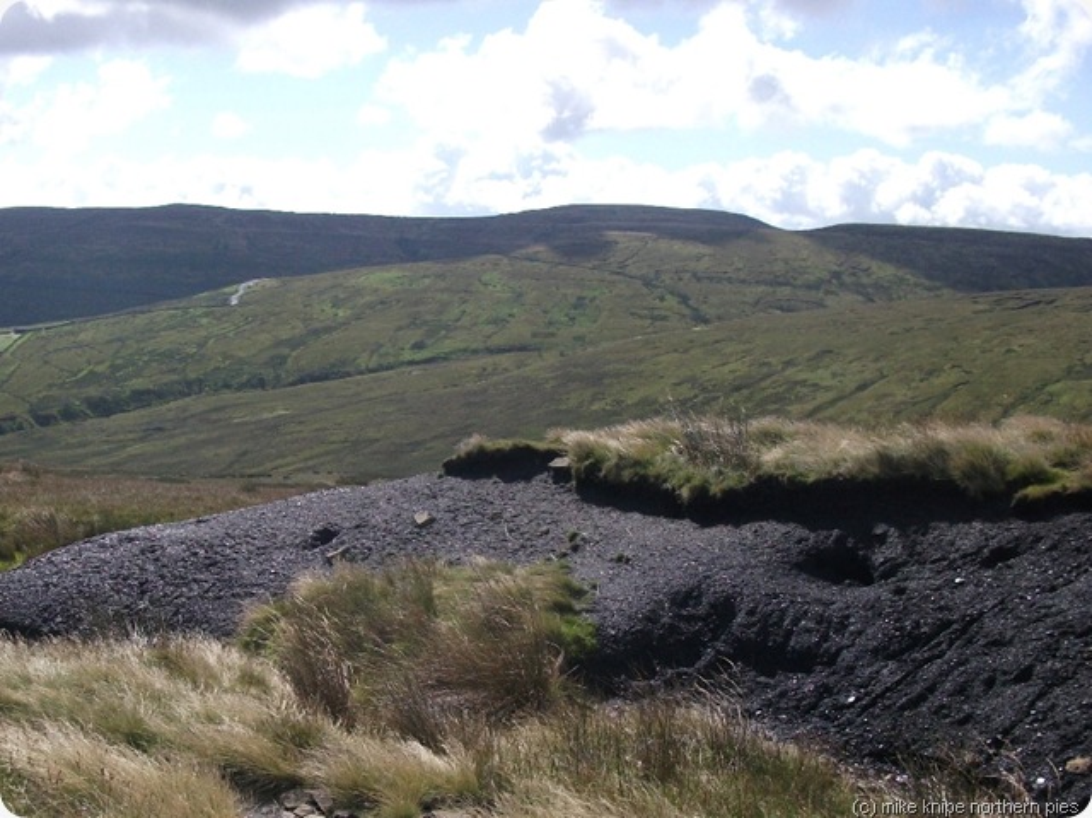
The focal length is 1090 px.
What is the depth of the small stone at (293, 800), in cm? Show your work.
Endpoints: (281, 806), (312, 807)
Physical size ≈ 19.3 cm
Size in pixels = √((312 - 281)² + (807 - 806)²) = 31 px
Depth = focal length × physical size / size in pixels = 1090 × 19.3 / 31 = 678.6 cm
